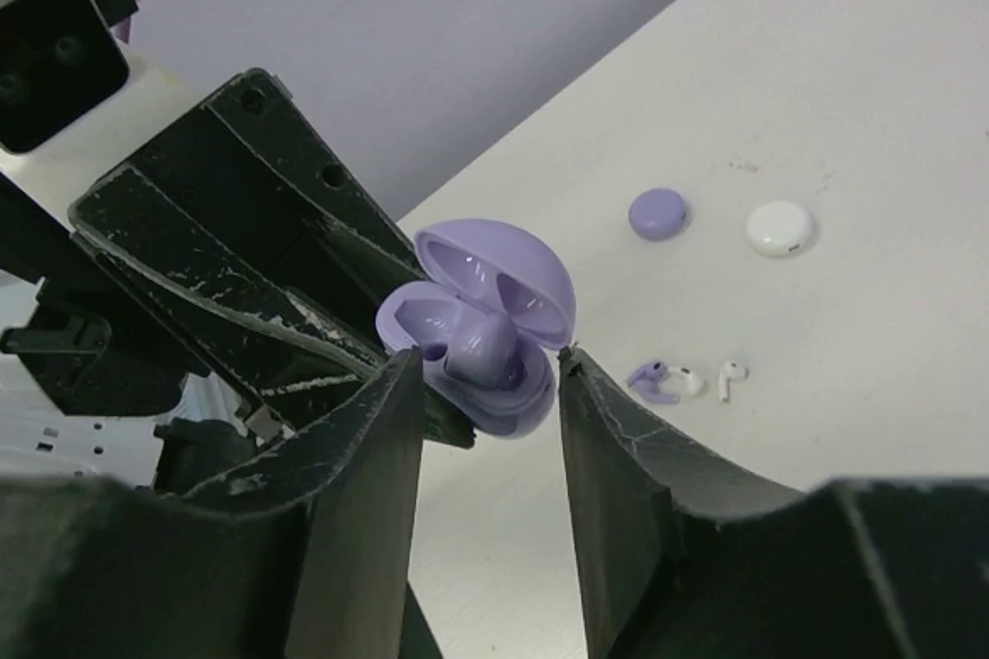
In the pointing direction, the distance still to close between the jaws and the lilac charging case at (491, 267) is 0.017 m.
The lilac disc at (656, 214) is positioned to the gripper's right.
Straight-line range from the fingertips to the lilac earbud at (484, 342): 0.006 m.
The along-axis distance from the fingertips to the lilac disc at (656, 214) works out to 0.321 m.
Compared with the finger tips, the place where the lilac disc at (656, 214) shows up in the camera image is higher.
